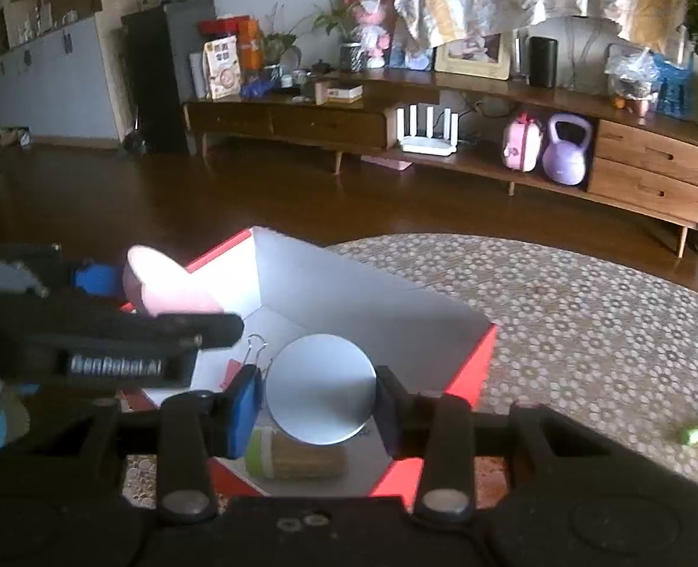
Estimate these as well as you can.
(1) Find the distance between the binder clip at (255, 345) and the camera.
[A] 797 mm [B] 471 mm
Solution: [B]
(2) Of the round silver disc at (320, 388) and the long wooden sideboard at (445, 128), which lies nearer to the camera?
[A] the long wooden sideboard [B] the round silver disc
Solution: [B]
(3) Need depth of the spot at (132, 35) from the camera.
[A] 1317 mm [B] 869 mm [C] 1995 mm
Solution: [C]
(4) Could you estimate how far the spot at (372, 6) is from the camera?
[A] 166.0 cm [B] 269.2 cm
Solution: [A]
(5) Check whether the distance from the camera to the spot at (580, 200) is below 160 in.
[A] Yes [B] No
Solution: [A]
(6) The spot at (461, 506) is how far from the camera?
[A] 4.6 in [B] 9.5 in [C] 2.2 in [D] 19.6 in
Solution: [C]
